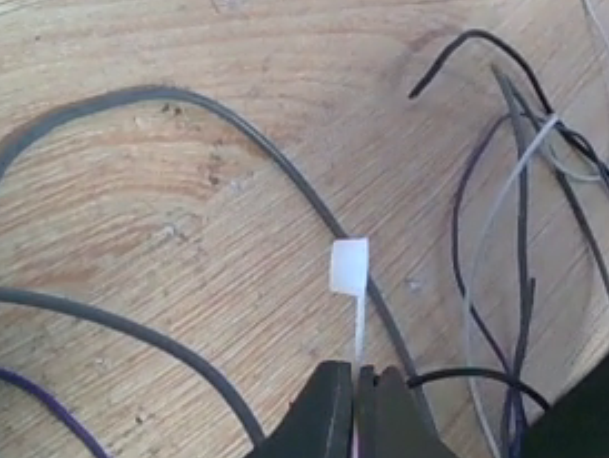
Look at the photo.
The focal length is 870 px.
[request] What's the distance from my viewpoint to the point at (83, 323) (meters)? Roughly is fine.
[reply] about 0.19 m
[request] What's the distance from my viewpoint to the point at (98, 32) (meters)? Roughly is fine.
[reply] about 0.22 m
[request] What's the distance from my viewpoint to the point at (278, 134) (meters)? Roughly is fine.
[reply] about 0.25 m
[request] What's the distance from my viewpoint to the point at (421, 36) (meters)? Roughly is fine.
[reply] about 0.31 m
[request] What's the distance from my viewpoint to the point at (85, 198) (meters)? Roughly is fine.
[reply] about 0.20 m
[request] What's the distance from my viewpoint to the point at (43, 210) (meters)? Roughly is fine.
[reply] about 0.19 m
